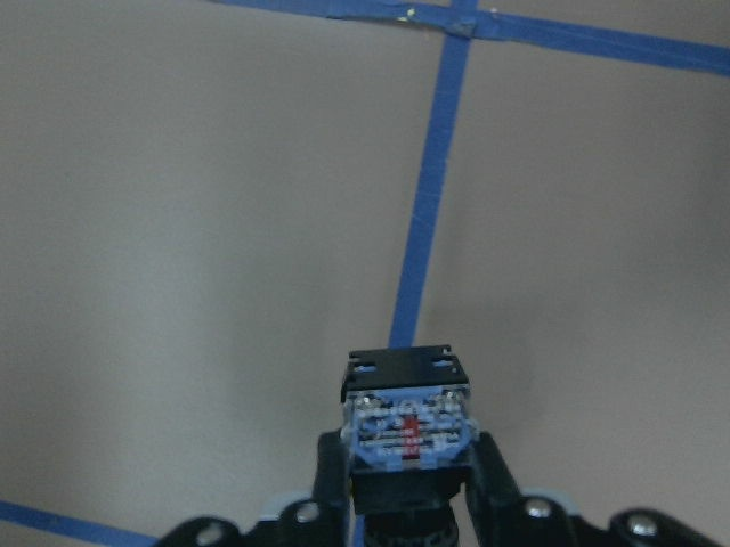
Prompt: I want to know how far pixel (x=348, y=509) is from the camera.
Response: 12.4cm

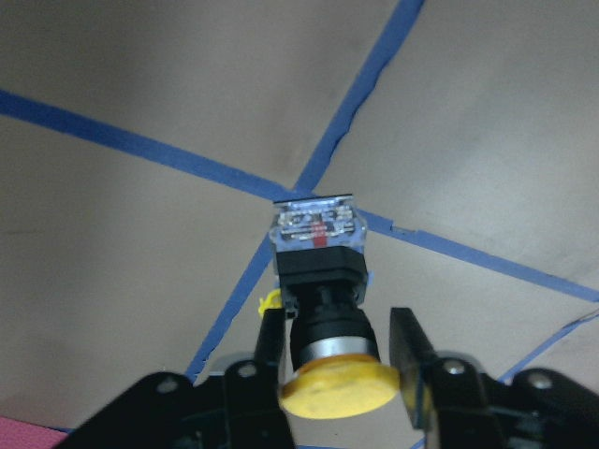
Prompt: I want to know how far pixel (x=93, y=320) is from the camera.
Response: 24.2cm

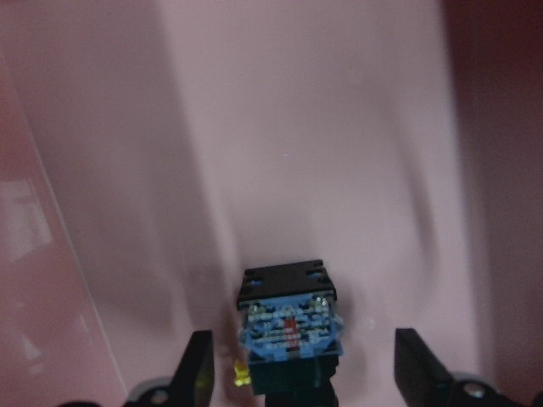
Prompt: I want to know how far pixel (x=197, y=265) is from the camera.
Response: 16.0cm

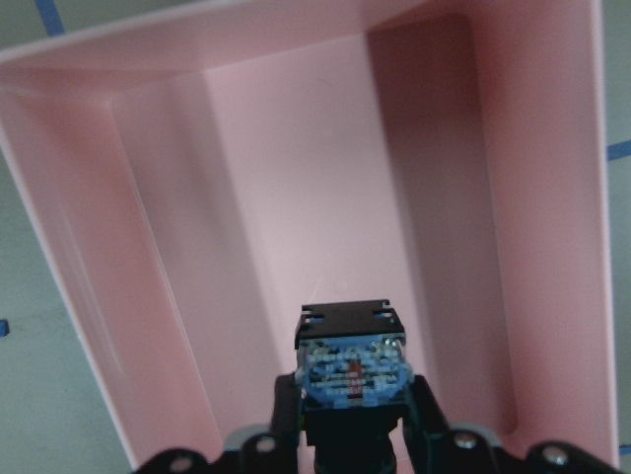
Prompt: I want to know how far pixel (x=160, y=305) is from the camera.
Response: 30.3cm

